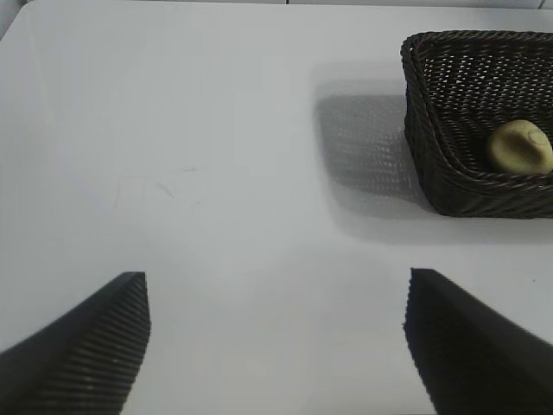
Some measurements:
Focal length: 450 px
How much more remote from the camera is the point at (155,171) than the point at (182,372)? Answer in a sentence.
Depth-wise, the point at (155,171) exceeds the point at (182,372) by 12.0 centimeters.
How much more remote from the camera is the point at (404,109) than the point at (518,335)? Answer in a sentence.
Depth-wise, the point at (404,109) exceeds the point at (518,335) by 45.3 centimeters.
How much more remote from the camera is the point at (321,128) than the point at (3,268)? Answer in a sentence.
Depth-wise, the point at (321,128) exceeds the point at (3,268) by 12.8 centimeters.
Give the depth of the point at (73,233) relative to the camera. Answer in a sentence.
From the viewpoint of this photo, the point at (73,233) is 40.8 centimeters away.
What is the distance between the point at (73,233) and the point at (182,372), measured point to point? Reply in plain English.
Straight-line distance, the point at (73,233) to the point at (182,372): 16.6 centimeters.
